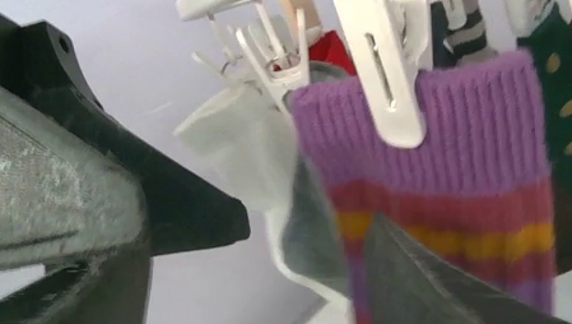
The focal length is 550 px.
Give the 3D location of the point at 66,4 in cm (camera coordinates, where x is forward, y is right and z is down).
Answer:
(54.1, -22.0, -15.8)

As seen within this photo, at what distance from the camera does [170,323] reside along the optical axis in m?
0.65

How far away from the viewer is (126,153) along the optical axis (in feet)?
0.65

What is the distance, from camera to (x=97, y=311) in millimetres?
97

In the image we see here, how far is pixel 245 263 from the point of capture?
70.7 centimetres

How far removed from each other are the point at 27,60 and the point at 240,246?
51.4cm

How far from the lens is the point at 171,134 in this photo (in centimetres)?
62.9

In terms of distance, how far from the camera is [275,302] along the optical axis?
29.08 inches

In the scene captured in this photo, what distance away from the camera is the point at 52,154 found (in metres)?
0.10

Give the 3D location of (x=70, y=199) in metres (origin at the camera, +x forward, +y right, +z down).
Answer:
(0.102, -0.041, 0.007)

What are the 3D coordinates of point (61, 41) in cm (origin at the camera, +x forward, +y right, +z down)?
(22.0, -9.1, -4.9)

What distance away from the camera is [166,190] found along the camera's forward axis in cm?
19.6

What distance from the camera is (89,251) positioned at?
103mm

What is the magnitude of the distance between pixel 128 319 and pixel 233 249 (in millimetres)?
580
